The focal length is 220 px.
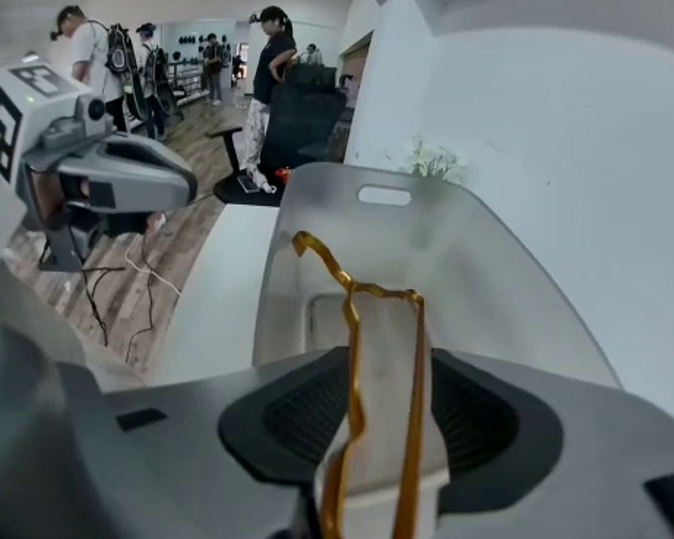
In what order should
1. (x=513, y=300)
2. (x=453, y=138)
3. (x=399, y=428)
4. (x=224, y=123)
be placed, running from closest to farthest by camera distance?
(x=513, y=300) → (x=399, y=428) → (x=453, y=138) → (x=224, y=123)

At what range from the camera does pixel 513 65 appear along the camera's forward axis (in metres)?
0.250

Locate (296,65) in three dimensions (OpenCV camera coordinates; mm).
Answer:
(-331, -1269, 1080)

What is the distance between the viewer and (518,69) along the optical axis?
0.244 metres

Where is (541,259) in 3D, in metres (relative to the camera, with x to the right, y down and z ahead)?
(0.343, -0.008, 0.274)

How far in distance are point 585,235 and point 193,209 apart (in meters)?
2.349

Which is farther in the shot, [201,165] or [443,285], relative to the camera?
[201,165]

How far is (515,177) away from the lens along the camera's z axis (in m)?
0.314

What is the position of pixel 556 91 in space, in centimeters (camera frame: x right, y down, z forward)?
(36.0, -30.4, 18.3)

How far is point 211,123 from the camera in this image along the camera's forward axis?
3452mm

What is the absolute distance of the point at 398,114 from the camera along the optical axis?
2.526 ft

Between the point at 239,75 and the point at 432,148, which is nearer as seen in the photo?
the point at 432,148

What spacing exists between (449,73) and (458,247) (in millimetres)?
636

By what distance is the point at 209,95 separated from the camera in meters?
4.352

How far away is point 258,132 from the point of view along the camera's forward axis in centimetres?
145.9

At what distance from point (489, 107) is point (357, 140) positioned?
64.9 cm

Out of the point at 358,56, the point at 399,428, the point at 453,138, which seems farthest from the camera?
the point at 358,56

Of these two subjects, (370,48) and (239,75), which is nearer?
(370,48)

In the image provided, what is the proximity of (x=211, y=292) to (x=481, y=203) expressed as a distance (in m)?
0.469

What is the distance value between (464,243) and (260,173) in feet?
4.118

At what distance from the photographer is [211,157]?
2572mm

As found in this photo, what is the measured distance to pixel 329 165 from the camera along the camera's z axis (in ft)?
0.814

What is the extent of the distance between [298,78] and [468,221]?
58.29 inches
